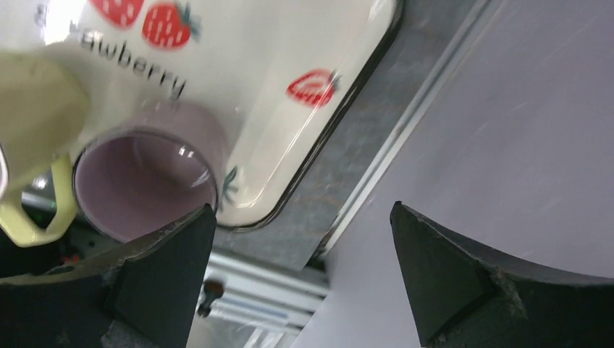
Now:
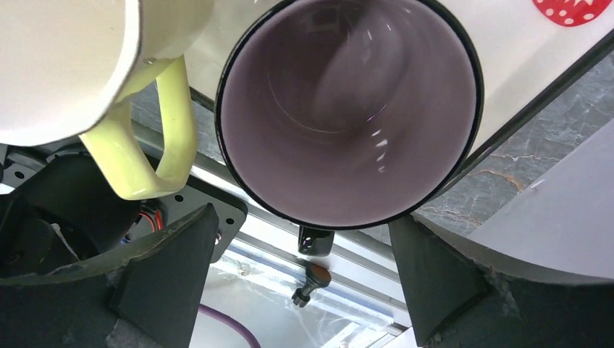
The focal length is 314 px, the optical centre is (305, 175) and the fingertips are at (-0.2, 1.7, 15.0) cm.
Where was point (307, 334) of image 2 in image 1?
[222, 344]
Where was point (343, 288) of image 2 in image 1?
[239, 299]
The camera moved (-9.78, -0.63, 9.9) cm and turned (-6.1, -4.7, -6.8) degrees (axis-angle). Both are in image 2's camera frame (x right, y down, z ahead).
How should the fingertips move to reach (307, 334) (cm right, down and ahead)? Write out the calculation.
Match in image 1: (222, 344)
Lens distortion: small
With the camera's turn undone = (222, 344) rotated by (6.1, 4.7, 6.8) degrees = (236, 292)
Shift in x = 236 - 307 = -71 px
Pixels from centre = 236 - 305 = -69 px
Depth = (focal length · move right - pixels from centre · move ahead) / shift = (314 · (-9.78) - (-69) · 9.9) / (-71) = (-3070.92 - (-683.1)) / (-71) = -2387.82 / (-71) = 33.6 cm
Right of the camera = (x - centre x) · depth / focal length = (307 - 305) · 33.6 / 314 = 0.2 cm
Down from the camera = (y - centre y) · depth / focal length = (334 - 175) · 33.6 / 314 = 17.0 cm
From the fingertips = (right, down, depth) - fingertips = (0.2, 17.0, 33.6) - (-0.2, 1.7, 15.0) = (0.4, 15.3, 18.6) cm
Between the fingers? no
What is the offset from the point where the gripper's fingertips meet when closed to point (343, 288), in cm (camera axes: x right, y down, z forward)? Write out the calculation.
Match in image 1: (239, 299)
Lens distortion: small
With the camera's turn undone = (239, 299) rotated by (6.1, 4.7, 6.8) degrees = (256, 254)
Shift in x = 256 - 343 = -87 px
Pixels from centre = 256 - 305 = -49 px
Depth = (focal length · move right - pixels from centre · move ahead) / shift = (314 · (-9.78) - (-49) · 9.9) / (-87) = (-3070.92 - (-485.1)) / (-87) = -2585.82 / (-87) = 29.7 cm
Right of the camera = (x - centre x) · depth / focal length = (343 - 305) · 29.7 / 314 = 3.6 cm
Down from the camera = (y - centre y) · depth / focal length = (288 - 175) · 29.7 / 314 = 10.7 cm
From the fingertips = (right, down, depth) - fingertips = (3.6, 10.7, 29.7) - (-0.2, 1.7, 15.0) = (3.8, 9.0, 14.7) cm
Between the fingers? no
